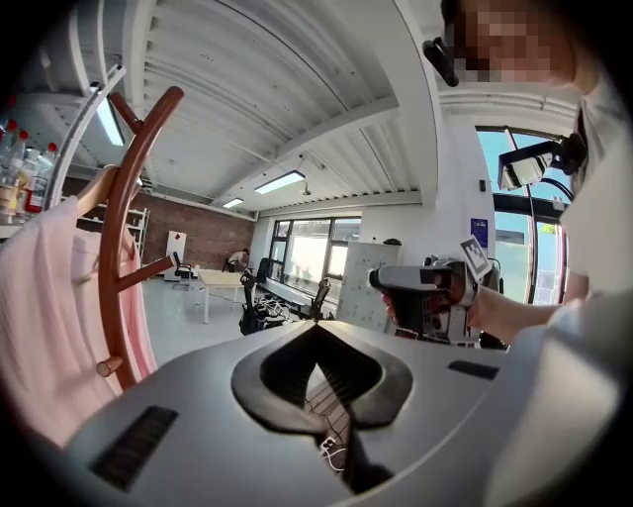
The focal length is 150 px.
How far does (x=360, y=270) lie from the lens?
2507 millimetres

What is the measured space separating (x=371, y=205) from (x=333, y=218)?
1.135m

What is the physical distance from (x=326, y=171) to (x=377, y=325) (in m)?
2.712

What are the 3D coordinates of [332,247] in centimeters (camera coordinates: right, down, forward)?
(44.5, -11.4, 384.0)

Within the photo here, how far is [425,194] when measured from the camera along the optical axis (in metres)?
1.875

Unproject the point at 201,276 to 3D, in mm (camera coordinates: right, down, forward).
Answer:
(-2143, 476, 2387)

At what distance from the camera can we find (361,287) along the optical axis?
8.076 feet

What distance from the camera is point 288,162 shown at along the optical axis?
7.255 ft

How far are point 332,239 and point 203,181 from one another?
3717mm

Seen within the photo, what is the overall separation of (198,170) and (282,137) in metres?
2.322

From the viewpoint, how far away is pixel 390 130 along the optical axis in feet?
4.081

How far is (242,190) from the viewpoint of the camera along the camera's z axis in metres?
3.634

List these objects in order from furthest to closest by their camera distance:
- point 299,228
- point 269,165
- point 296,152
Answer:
point 299,228, point 269,165, point 296,152

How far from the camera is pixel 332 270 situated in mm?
3771

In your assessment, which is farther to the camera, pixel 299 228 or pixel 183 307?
pixel 299 228

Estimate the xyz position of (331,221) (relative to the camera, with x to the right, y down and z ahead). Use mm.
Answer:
(430, -802, 3906)

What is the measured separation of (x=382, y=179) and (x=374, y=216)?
0.832 meters

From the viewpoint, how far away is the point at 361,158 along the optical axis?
6.057ft

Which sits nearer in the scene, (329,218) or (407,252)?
(407,252)

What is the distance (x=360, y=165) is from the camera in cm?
202.8

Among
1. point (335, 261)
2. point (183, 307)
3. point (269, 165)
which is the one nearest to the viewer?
point (269, 165)

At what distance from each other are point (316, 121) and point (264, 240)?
164.71 inches

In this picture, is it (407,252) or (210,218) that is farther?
(210,218)
